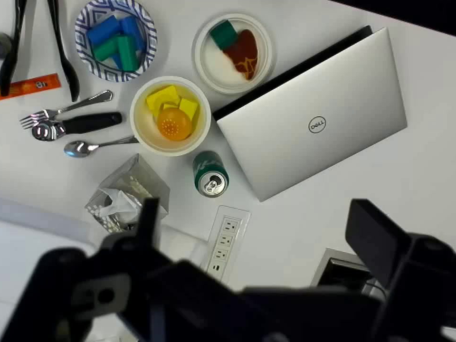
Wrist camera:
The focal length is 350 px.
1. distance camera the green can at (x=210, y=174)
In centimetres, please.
Roughly 63.2 centimetres.
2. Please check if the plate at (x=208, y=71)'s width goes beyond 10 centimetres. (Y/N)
Y.
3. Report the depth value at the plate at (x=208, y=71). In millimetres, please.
Maybe 686 millimetres.
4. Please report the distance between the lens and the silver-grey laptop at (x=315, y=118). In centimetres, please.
Depth: 68.2 centimetres.
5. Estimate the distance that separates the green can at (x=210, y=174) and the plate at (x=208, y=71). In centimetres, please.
Best guess: 20.9 centimetres.
